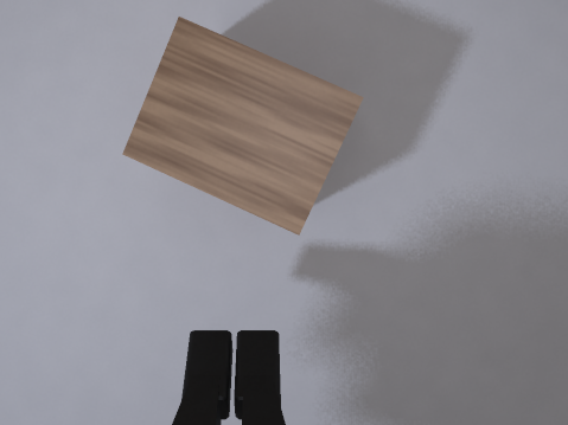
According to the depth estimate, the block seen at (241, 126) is 4.1 inches from the camera.
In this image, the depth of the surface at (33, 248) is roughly 5.6 inches.
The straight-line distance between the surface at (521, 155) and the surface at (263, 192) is 2.6 inches.
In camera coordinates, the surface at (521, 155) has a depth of 5.2 inches.
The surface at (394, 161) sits 5.3 inches from the camera.
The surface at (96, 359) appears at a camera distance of 5.7 inches.
